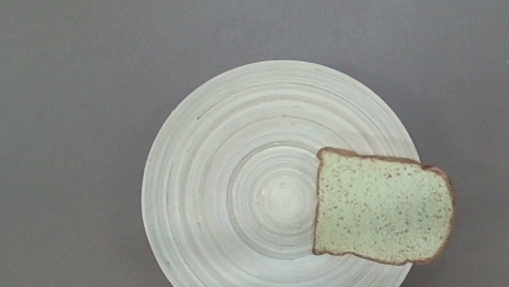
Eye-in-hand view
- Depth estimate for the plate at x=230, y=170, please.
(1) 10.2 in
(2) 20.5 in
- (2)
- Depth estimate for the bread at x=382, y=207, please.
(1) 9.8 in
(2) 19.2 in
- (2)
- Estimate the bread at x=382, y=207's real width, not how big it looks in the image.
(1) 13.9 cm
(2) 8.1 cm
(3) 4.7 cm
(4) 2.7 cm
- (1)
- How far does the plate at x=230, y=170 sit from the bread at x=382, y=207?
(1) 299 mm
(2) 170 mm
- (2)
